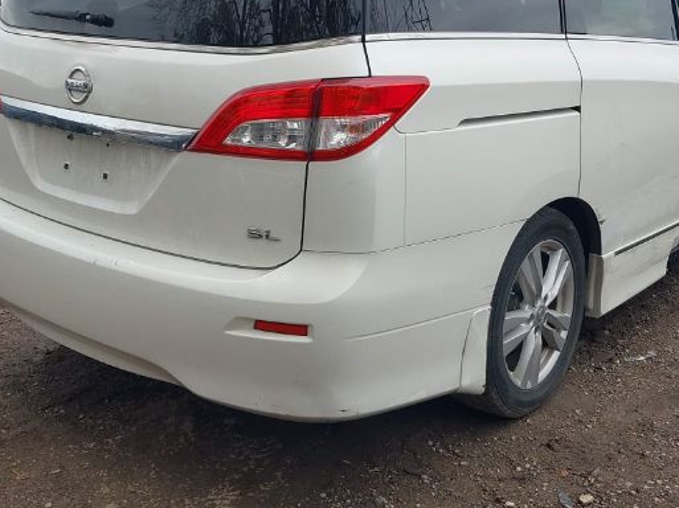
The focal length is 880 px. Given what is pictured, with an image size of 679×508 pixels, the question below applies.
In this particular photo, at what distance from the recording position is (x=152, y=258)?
2503 mm

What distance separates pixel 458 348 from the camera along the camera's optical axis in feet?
8.59

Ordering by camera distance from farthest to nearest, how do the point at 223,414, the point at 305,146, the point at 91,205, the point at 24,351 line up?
the point at 24,351 > the point at 223,414 > the point at 91,205 > the point at 305,146

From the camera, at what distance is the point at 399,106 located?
2.30 m

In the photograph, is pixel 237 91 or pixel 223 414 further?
pixel 223 414

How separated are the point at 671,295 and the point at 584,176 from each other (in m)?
1.76

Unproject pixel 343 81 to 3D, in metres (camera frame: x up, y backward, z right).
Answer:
(0.44, -2.23, 0.01)

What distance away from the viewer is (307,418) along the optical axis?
240cm

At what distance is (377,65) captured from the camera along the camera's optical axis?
7.50 feet

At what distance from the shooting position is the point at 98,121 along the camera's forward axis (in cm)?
254

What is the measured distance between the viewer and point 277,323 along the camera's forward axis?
231cm

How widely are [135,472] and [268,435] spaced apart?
1.50ft

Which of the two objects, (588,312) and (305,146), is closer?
(305,146)

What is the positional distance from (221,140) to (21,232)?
2.93ft

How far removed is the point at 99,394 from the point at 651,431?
2.03 meters

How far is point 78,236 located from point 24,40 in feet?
2.32

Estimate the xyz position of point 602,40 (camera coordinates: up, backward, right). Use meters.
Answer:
(0.81, -3.23, 0.99)

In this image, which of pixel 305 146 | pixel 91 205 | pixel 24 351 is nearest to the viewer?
pixel 305 146

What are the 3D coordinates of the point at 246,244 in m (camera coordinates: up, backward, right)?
(0.03, -2.36, -0.25)

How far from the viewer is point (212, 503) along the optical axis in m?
2.72

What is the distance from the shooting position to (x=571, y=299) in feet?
10.7

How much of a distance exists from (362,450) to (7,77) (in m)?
1.70

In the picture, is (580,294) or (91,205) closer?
(91,205)
